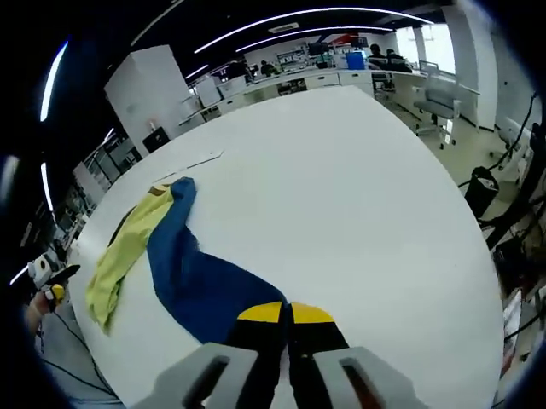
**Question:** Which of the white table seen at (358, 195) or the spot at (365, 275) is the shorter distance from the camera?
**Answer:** spot at (365, 275)

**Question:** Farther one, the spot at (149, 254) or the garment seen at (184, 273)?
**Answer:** spot at (149, 254)

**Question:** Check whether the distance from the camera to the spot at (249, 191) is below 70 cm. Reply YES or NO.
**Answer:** YES

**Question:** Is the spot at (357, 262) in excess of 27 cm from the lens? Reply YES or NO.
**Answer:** NO

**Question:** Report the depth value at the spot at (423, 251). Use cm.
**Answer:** 13.0

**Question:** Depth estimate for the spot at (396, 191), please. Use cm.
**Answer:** 18.6

